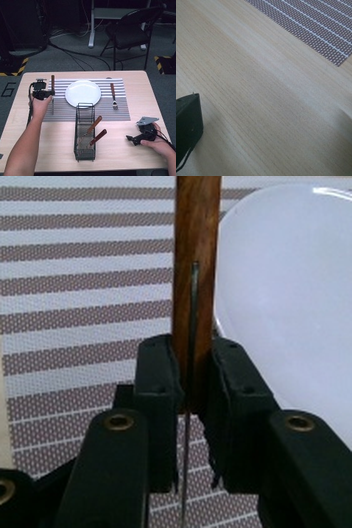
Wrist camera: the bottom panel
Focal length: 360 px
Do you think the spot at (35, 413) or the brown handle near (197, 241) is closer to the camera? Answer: The closer one is the brown handle near (197, 241).
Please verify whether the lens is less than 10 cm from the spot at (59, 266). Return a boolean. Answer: False
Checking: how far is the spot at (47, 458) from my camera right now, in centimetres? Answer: Its depth is about 15.9 cm.
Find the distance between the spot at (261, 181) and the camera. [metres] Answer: Somewhere near 0.281 m.
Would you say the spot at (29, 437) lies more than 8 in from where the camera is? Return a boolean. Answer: False
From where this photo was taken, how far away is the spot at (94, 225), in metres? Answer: 0.221 m, roughly.
